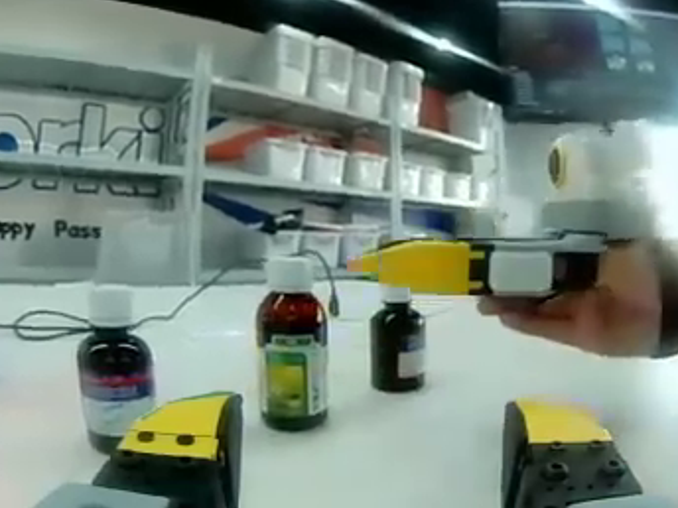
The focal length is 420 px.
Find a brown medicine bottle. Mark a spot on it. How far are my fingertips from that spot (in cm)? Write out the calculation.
Where the fingertips would meet: pixel (351, 388), depth ~ 12.4 cm
Brown medicine bottle: pixel (292, 329), depth ~ 25.5 cm
Ahead = object depth - fingertip depth = 25.5 - 12.4 = 13.1 cm
Right of the fingertips ~ -3.9 cm
Down from the fingertips ~ 1.4 cm
Distance = sqrt(ahead**2 + right**2 + down**2) = sqrt(13.1**2 + (-3.9)**2 + 1.4**2) = 13.7 cm
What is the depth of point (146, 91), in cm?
229.2
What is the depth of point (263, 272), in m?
2.307
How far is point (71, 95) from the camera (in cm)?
207.9
